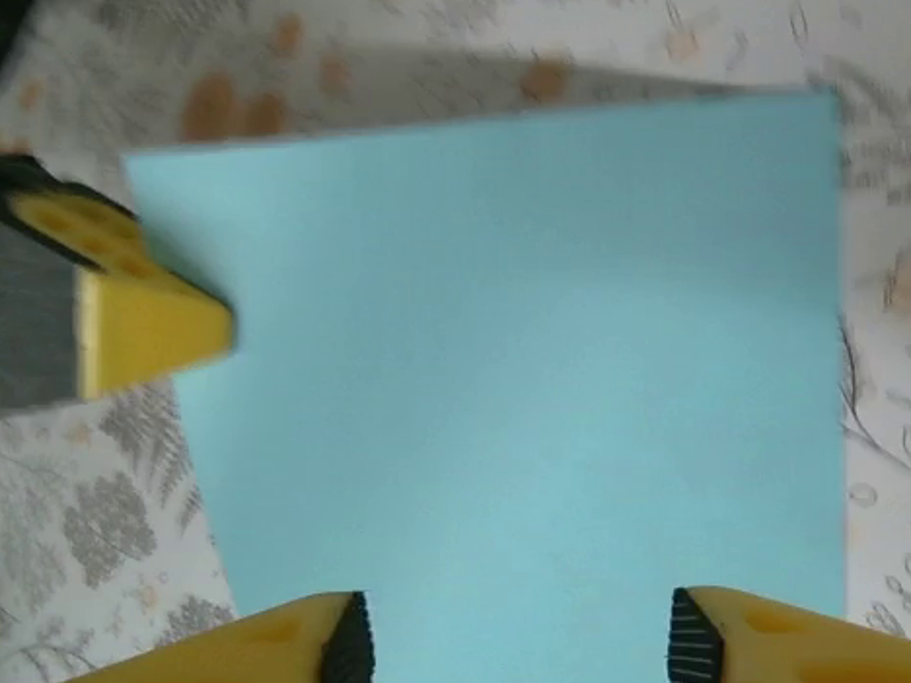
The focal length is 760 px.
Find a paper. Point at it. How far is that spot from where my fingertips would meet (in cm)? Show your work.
Where the fingertips would meet: at (523, 623), depth ≈ 9.3 cm
Paper: at (522, 397), depth ≈ 21.4 cm
Forward = object depth - fingertip depth = 21.4 - 9.3 = 12.1 cm
Right of the fingertips ≈ 0.1 cm
Down from the fingertips ≈ -1.8 cm
Straight-line distance = √(forward² + right² + down²) = √(12.1² + 0.1² + (-1.8)²) = 12.2 cm
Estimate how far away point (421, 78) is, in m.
0.289
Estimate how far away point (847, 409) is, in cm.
20.0
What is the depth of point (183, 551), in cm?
33.2
